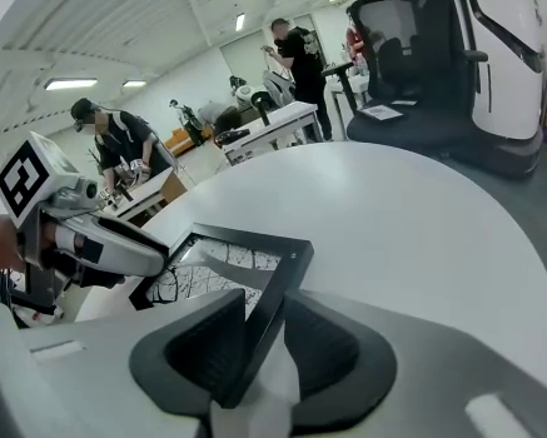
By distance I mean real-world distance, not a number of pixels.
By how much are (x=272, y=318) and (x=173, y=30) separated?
468.9 cm

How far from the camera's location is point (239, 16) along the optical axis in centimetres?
264.6

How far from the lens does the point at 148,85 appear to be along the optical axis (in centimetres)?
395.4

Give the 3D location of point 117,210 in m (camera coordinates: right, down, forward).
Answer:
(-1.292, -0.031, 1.288)

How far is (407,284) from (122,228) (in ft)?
0.888

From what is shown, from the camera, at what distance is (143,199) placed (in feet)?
4.086

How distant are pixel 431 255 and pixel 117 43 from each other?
4.173 metres

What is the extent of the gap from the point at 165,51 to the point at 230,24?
5.898ft

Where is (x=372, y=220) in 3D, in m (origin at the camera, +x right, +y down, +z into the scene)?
(0.079, 0.003, 0.142)

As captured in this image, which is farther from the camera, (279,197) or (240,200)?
(240,200)

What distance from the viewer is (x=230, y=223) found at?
218 mm

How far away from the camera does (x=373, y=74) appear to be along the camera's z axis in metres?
0.785

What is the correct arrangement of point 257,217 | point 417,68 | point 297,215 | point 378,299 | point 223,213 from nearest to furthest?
point 378,299, point 297,215, point 257,217, point 223,213, point 417,68

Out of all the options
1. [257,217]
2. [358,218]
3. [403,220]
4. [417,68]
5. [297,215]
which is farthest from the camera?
[417,68]

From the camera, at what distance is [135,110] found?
4.198 m

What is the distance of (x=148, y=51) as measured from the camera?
2.581 m

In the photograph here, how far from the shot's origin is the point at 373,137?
0.653 meters

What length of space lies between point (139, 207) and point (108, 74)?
3.800 m

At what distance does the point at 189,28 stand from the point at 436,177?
491.3 cm

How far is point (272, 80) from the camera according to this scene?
63.85 inches

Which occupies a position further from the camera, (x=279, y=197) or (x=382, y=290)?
(x=279, y=197)

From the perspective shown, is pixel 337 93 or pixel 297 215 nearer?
pixel 297 215

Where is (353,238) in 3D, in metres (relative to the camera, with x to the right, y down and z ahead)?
(0.061, 0.016, 0.139)
